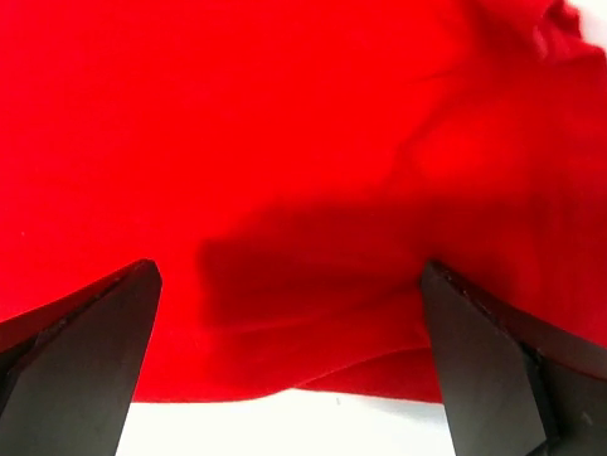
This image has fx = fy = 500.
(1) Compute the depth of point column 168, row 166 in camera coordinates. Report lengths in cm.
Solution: 16.1 centimetres
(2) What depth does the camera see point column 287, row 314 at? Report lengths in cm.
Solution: 16.7 centimetres
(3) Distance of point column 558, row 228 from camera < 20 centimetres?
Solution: yep
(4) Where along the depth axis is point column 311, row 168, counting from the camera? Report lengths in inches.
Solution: 6.0 inches
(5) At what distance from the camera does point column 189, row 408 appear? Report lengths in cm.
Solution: 20.8 centimetres
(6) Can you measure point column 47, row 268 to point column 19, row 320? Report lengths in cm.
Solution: 8.2 centimetres
